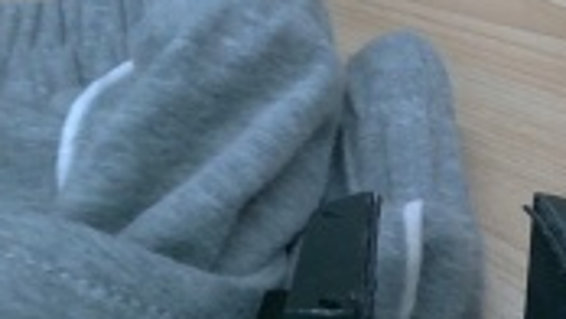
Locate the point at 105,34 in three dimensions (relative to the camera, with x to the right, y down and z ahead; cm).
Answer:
(-3.3, -2.4, 14.4)

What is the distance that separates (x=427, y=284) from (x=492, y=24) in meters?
0.10

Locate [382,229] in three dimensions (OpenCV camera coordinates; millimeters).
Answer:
(14, 10, 98)

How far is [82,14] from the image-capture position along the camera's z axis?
0.15m

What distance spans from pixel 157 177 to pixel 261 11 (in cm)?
2.7

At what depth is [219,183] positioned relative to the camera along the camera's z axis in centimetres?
9.0

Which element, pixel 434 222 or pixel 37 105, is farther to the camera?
pixel 37 105

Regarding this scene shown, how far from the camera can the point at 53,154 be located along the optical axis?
108 millimetres

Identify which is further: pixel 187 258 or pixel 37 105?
pixel 37 105

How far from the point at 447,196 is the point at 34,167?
59 mm

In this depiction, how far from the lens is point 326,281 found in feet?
0.25

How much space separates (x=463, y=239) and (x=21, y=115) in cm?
7.0

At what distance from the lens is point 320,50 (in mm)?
102

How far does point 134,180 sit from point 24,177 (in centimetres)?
2.2

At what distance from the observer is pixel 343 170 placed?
0.11 metres

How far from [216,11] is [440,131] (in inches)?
1.51

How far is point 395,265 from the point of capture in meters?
0.09

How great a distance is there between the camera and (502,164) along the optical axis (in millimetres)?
155

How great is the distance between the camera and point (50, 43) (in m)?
0.15

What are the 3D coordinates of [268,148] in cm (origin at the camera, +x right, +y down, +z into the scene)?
(-0.2, -0.1, 9.3)
